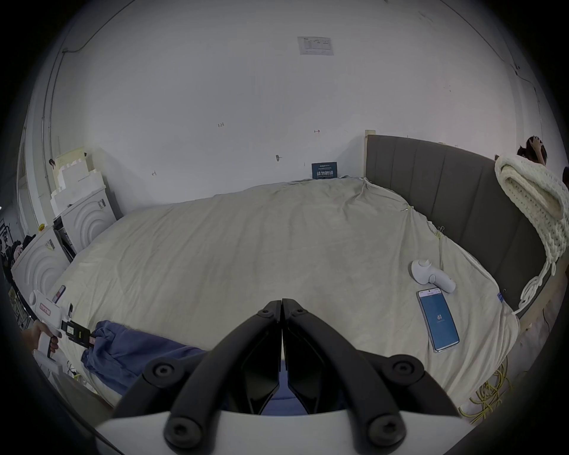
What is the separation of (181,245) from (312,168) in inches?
36.13

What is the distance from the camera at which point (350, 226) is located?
1.776 ft

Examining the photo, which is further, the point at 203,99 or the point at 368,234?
the point at 203,99

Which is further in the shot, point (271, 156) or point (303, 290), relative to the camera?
point (271, 156)

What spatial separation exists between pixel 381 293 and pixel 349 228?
0.26m

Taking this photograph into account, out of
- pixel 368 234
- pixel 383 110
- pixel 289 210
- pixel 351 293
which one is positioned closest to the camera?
pixel 351 293

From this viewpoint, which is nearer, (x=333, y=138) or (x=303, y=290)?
(x=303, y=290)

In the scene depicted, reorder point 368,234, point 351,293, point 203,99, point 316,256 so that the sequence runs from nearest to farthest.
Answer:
point 351,293
point 316,256
point 368,234
point 203,99

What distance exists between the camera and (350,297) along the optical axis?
32.5 centimetres

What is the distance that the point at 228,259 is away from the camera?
1.567ft

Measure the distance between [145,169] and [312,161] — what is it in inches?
51.48

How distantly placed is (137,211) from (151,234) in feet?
2.48

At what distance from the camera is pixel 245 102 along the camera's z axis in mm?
852

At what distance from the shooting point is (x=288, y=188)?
3.117 ft

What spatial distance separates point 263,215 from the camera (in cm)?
69.0

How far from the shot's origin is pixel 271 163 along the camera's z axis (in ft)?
3.50

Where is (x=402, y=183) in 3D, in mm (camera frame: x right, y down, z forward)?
(529, -202, 626)

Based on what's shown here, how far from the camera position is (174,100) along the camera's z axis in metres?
0.78

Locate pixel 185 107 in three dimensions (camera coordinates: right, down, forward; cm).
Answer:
(-67.6, -81.9, 81.7)

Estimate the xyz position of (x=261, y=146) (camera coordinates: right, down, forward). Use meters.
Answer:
(-0.154, -0.531, 1.005)

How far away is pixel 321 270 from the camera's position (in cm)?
40.4

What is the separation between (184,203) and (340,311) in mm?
1133

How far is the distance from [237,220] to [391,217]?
606 millimetres
